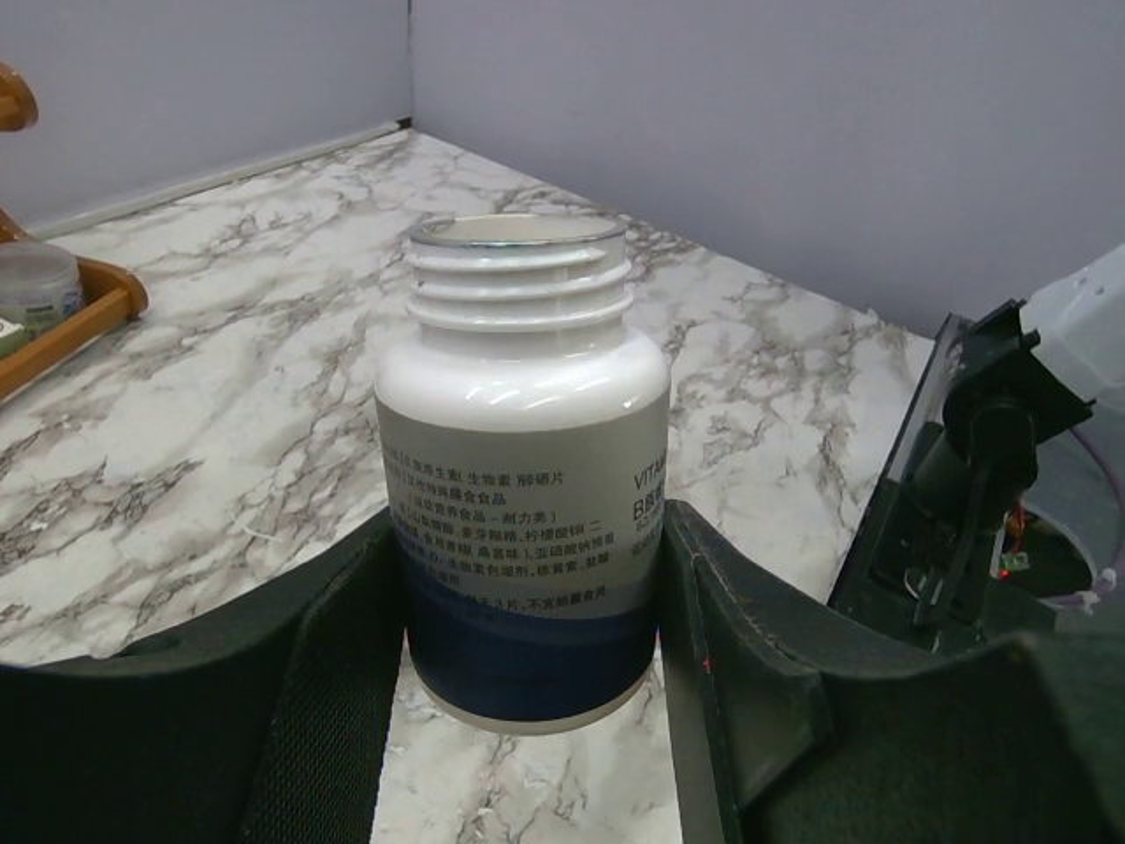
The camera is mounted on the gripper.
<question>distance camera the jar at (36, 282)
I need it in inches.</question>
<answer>18.3 inches</answer>
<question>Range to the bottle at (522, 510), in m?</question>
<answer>0.105 metres</answer>
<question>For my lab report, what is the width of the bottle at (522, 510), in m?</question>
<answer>0.047 metres</answer>
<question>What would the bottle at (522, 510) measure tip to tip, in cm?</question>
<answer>8.9 centimetres</answer>
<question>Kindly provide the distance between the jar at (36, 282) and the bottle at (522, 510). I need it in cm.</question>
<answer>52.1 centimetres</answer>
